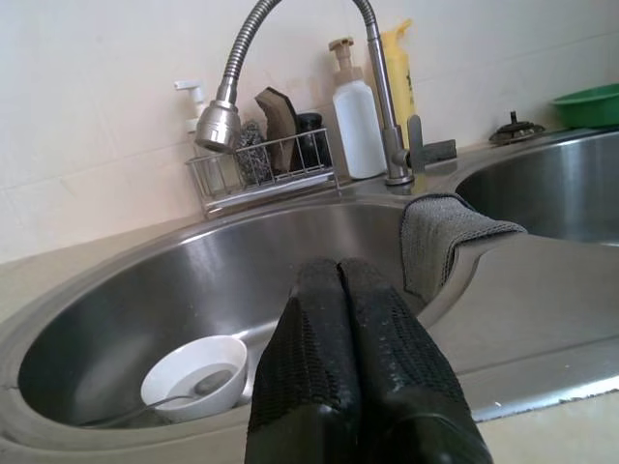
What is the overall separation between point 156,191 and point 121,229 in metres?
0.084

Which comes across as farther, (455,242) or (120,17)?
(120,17)

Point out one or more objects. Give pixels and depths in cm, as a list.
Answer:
- grey cloth [440,237]: 32.5 cm

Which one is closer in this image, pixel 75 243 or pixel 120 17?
pixel 120 17

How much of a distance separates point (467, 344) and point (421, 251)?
0.195 m

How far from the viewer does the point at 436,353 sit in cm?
6.5

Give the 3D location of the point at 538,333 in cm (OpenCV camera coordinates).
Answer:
(10.3, 4.6, 17.8)

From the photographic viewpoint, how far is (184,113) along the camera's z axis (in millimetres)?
579

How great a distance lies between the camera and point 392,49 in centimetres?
53.9

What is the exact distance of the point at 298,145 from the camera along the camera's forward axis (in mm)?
536

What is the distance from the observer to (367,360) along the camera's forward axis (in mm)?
63

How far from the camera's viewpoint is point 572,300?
0.645 ft

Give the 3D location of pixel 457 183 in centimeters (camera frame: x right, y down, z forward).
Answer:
(17.4, -5.9, 47.0)

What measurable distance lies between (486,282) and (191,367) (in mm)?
358

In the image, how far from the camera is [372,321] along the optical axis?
67 mm

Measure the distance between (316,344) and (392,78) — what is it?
0.543m

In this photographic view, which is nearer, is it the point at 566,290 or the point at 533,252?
the point at 566,290

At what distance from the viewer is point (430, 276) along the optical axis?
1.148 ft
